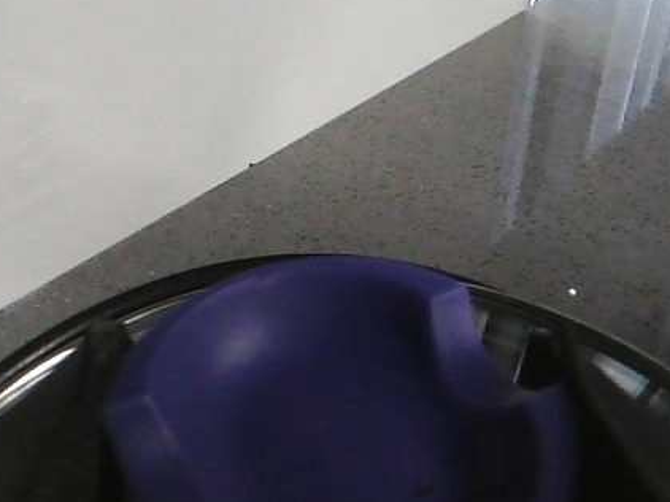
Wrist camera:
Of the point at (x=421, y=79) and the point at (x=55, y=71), the point at (x=55, y=71) is higher.
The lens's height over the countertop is twenty-eight centimetres.
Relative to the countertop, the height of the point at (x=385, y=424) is twenty centimetres.
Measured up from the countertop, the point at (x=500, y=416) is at twenty centimetres.
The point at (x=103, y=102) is eight centimetres above the countertop.
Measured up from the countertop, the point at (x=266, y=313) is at twenty centimetres.
